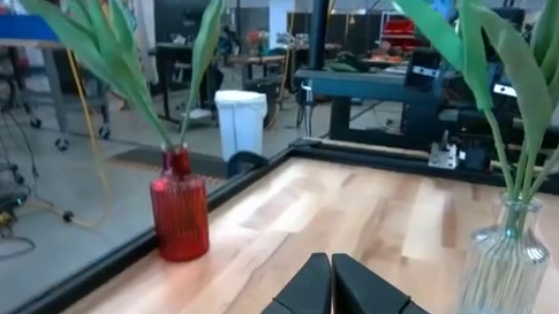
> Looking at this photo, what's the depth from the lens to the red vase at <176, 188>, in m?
0.394
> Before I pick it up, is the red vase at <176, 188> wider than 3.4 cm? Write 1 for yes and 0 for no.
1
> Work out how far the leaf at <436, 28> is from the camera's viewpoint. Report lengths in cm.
26.6
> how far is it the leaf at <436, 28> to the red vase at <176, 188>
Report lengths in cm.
28.3
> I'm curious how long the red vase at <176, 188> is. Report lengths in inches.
4.9
